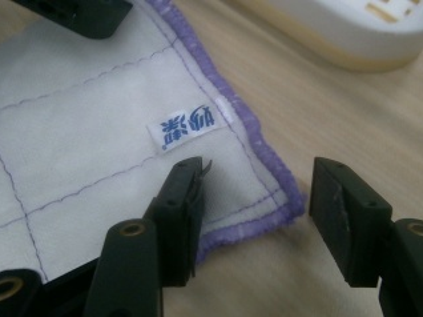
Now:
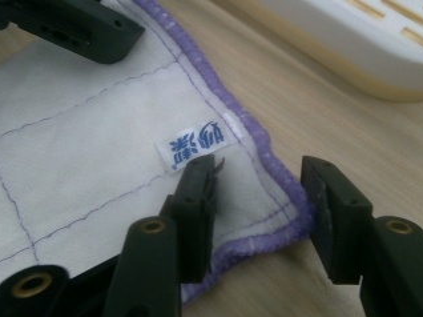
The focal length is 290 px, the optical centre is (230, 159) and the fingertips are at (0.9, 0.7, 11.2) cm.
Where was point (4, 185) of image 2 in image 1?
[1, 157]
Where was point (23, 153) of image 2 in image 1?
[20, 128]
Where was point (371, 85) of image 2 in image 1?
[339, 57]
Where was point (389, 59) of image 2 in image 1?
[351, 29]
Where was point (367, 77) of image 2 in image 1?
[335, 49]
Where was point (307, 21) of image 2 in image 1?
out of view
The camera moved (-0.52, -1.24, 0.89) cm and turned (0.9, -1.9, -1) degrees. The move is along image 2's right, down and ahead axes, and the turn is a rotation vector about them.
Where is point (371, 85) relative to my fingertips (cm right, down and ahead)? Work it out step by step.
Same point in image 1: (339, 57)
Lens distortion: small
Corrected for the turn = (339, 57) rotated by (-0.9, 1.9, 1) degrees = (351, 63)
Parallax in y = 63 - 85 = -22 px
Pixels from centre = 63 - 159 = -96 px
Depth = (focal length × move down - pixels from centre × move ahead) / parallax = (290 × (-1.24) - (-96) × 0.89) / (-22) = (-359.6 - (-85.44)) / (-22) = -274.16 / (-22) = 12.5 cm
Right of the camera = (x - centre x) × depth / focal length = (371 - 230) × 12.5 / 290 = 6.1 cm
Down from the camera = (y - centre y) × depth / focal length = (85 - 159) × 12.5 / 290 = -3.2 cm
Offset = (right, down, depth) - fingertips = (6.1, -3.2, 12.5) - (0.9, 0.7, 11.2) = (5.2, -3.9, 1.3) cm
Between the fingers? no
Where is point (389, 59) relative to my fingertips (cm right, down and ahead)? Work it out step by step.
Same point in image 1: (351, 29)
Lens distortion: small
Corrected for the turn = (351, 29) rotated by (-0.9, 1.9, 1) degrees = (364, 35)
Parallax in x = 364 - 389 = -25 px
Pixels from centre = 364 - 230 = 134 px
Depth = (focal length × move right - pixels from centre × move ahead) / parallax = (290 × (-0.52) - 134 × 0.89) / (-25) = (-150.8 - 119.26) / (-25) = -270.06 / (-25) = 10.8 cm
Right of the camera = (x - centre x) × depth / focal length = (389 - 230) × 10.8 / 290 = 5.9 cm
Down from the camera = (y - centre y) × depth / focal length = (59 - 159) × 10.8 / 290 = -3.7 cm
Offset = (right, down, depth) - fingertips = (5.9, -3.7, 10.8) - (0.9, 0.7, 11.2) = (5.0, -4.4, -0.4) cm
Between the fingers? no
